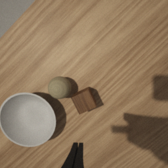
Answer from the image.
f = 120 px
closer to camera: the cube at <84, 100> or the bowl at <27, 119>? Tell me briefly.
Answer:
The cube is the nearer one.
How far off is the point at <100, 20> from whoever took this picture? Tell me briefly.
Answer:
I'd estimate 21.5 centimetres.
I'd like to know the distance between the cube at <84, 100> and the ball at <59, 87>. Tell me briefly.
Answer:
It comes to 4.5 centimetres.
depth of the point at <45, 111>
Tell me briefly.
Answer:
Depth: 24.5 centimetres.
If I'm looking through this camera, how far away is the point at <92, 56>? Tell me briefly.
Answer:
Roughly 22.5 centimetres.
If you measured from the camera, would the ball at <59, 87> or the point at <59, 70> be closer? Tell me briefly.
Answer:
The ball at <59, 87>, I think.
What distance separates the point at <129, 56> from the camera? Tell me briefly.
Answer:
About 22.0 centimetres from the camera.
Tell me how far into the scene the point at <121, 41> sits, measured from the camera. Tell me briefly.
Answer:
Estimated at 21.7 centimetres.
